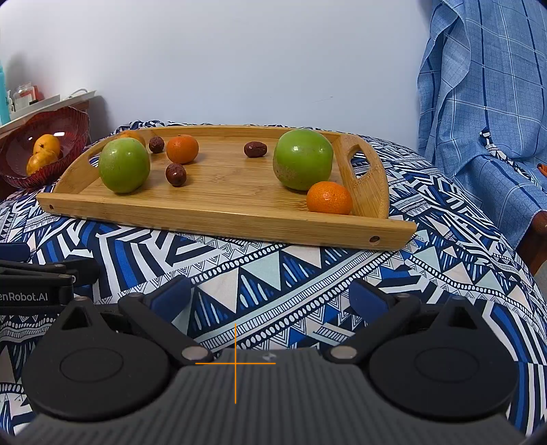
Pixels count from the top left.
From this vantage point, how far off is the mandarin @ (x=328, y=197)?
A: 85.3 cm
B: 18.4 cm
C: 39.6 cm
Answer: B
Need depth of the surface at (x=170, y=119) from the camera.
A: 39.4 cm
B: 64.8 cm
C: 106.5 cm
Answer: B
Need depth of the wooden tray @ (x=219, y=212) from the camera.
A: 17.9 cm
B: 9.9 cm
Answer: A
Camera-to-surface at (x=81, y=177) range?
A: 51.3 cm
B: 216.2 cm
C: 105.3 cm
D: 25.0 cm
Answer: D
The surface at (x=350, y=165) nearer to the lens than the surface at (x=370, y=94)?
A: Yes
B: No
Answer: A
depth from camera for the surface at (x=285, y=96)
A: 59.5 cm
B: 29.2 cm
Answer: A
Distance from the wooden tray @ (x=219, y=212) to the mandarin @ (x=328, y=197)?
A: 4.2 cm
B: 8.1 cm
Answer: B
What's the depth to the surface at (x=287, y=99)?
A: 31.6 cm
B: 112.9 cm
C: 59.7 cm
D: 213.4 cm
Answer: C
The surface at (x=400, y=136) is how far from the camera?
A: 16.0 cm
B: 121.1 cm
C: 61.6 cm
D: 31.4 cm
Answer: C
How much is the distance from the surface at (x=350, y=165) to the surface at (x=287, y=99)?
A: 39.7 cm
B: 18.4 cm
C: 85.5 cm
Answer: A
